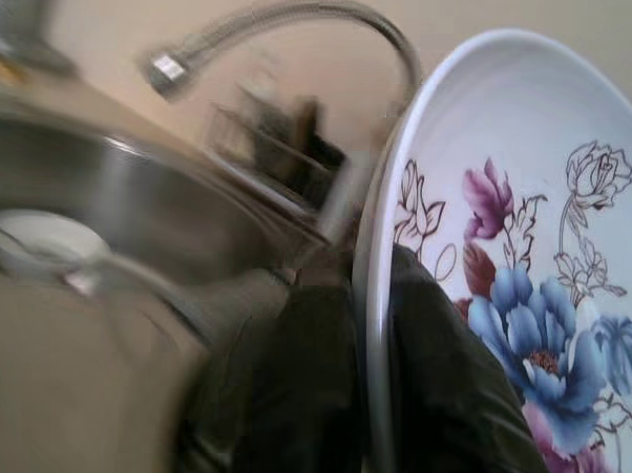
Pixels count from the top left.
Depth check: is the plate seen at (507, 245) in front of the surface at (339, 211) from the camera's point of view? Yep.
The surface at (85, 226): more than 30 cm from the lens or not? Yep.
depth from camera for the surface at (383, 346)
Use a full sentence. The camera's distance to the surface at (383, 346) comes out to 6.8 cm.
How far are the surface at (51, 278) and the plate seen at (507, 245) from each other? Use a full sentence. Taking depth into account, the surface at (51, 278) and the plate seen at (507, 245) are 48.9 cm apart.
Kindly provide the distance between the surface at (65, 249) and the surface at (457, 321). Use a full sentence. The Euclidean distance from the surface at (65, 249) to the surface at (457, 321) measures 57.2 cm.
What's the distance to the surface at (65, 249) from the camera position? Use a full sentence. The camera's distance to the surface at (65, 249) comes out to 53.0 cm.
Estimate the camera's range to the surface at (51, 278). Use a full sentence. The depth at the surface at (51, 278) is 47.5 cm.
